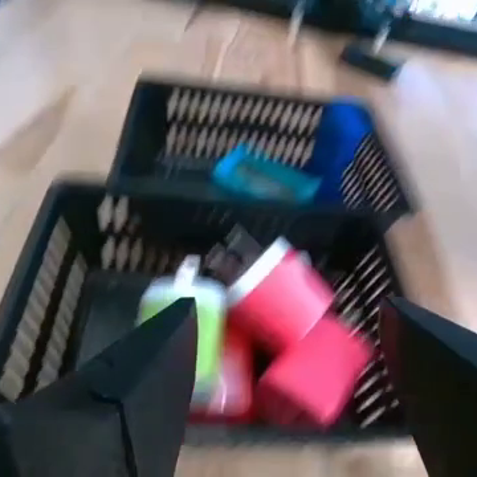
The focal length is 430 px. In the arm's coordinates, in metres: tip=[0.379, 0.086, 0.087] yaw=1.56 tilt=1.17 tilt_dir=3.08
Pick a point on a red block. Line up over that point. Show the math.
Red block: at (305, 388)
Going straight down, the gripper lands at: (252, 453)
Error right in the image ≈ 0.015 m
Error up in the image ≈ 0.008 m
Image right, in the arm's axes = (cos(yaw), sin(yaw)) = (cos(1.56), sin(1.56)) = (0.011, 1.000)
Image up, in the arm's axes = (-sin(yaw), cos(yaw)) = (-1.000, 0.011)
Move = error right × image right + error up × image up = 0.015 × (0.011, 1.000) + 0.008 × (-1.000, 0.011) = (-0.008, 0.015) m
Target = tip + move = (0.379, 0.086) + (-0.008, 0.015) = (0.371, 0.101) m
Distance to move = √((-0.008)² + 0.015²) = 0.017 m
Already lined up (within 0.02 m)? 0.017 < 0.02, so yes
